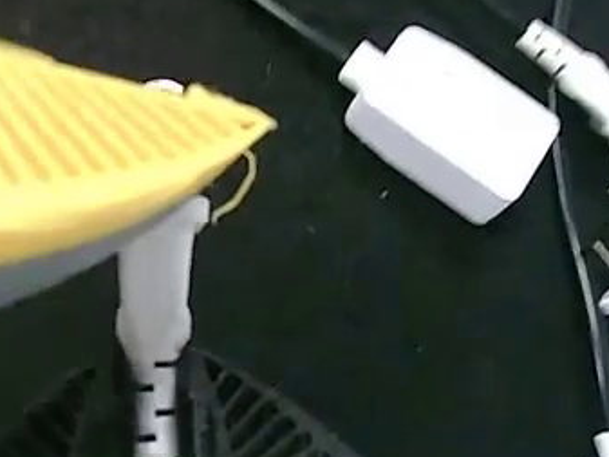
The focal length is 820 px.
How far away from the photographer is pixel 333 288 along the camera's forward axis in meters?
0.212

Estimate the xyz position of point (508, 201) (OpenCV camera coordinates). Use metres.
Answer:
(0.050, -0.007, 0.212)

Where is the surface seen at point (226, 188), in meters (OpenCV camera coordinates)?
(-0.020, -0.010, 0.210)

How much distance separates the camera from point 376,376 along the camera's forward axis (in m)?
0.210

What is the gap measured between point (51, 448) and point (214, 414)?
0.077ft

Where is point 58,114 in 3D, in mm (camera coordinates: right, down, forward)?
(-24, -11, 78)

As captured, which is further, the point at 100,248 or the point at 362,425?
the point at 362,425

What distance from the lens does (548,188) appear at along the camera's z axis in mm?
240

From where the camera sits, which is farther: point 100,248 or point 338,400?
point 338,400

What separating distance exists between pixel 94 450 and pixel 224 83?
13.1cm

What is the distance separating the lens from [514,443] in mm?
217

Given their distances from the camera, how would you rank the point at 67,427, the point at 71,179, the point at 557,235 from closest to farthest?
1. the point at 71,179
2. the point at 67,427
3. the point at 557,235

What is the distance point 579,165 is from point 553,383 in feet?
0.209

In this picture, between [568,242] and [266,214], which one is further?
[568,242]

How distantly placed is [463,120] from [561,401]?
0.079 metres

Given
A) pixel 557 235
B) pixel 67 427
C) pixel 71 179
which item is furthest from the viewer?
pixel 557 235

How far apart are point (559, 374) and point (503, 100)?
0.074 m

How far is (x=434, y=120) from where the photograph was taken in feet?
0.698

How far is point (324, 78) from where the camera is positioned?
22.8 centimetres

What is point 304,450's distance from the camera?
10.6cm

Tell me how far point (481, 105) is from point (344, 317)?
2.52 inches

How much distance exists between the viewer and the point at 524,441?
21.8cm

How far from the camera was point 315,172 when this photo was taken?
0.720 feet
